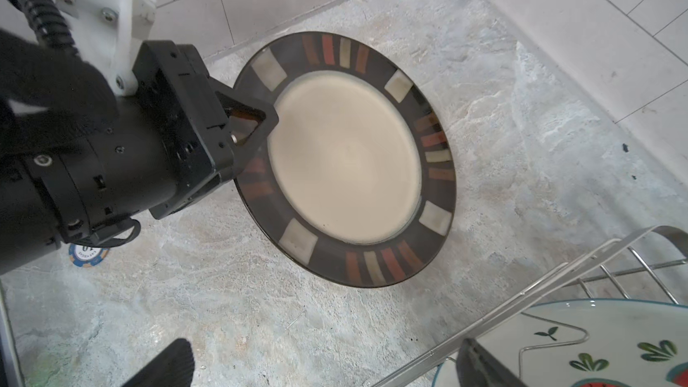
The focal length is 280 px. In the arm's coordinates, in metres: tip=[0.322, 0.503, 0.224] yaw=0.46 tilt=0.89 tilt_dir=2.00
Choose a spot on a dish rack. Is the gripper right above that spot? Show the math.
Dish rack: at (404, 377)
Spot straight below the gripper: (312, 334)
Gap right in the picture ≈ 0.090 m
Gap up in the picture ≈ -0.034 m
Picture right, in the arm's axes = (cos(yaw), sin(yaw)) = (cos(0.46), sin(0.46)) = (0.896, 0.444)
Picture up, in the arm's axes = (-sin(yaw), cos(yaw)) = (-0.444, 0.896)
Move = gap right × picture right + gap up × picture up = 0.090 × (0.896, 0.444) + (-0.034) × (-0.444, 0.896) = (0.096, 0.009) m
Goal = tip + move = (0.322, 0.503) + (0.096, 0.009) = (0.418, 0.512) m
Length of the move = √(0.096² + 0.009²) = 0.096 m
Lined up (within 0.02 m)? 0.096 ≥ 0.02, so no
